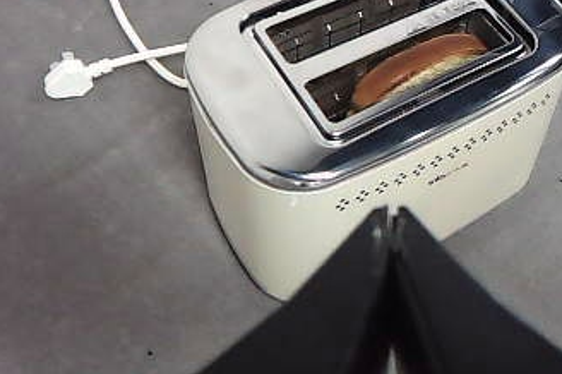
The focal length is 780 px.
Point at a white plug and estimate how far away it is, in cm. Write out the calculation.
Location: (71, 78)
Endpoints: (47, 75), (93, 75)
Size in pixels = 93 - 47 = 46 px
Physical size ~ 3.7 cm
Distance = focal length * physical size / size in pixels = 780 * 3.7 / 46 = 62.7 cm
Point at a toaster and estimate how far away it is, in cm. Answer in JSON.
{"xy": [298, 158], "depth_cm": 43.5}
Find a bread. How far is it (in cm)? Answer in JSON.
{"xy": [420, 64], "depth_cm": 48.2}
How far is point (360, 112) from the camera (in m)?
0.46
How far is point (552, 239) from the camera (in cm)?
62.0
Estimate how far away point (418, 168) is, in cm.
47.7
